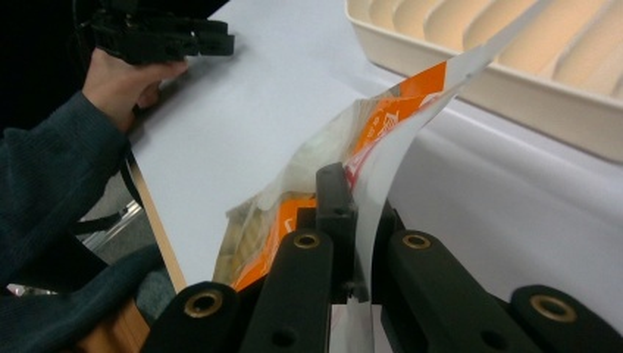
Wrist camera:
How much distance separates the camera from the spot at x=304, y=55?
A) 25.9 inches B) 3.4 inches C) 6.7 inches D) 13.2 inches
D) 13.2 inches
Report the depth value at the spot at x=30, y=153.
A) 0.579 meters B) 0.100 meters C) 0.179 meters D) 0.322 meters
D) 0.322 meters
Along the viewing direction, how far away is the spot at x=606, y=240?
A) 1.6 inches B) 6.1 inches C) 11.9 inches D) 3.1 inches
B) 6.1 inches
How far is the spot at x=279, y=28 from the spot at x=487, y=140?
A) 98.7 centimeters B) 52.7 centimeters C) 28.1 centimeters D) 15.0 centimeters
C) 28.1 centimeters
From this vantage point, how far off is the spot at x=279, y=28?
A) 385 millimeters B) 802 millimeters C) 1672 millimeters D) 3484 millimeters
A) 385 millimeters
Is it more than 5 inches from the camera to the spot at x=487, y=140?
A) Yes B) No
A) Yes
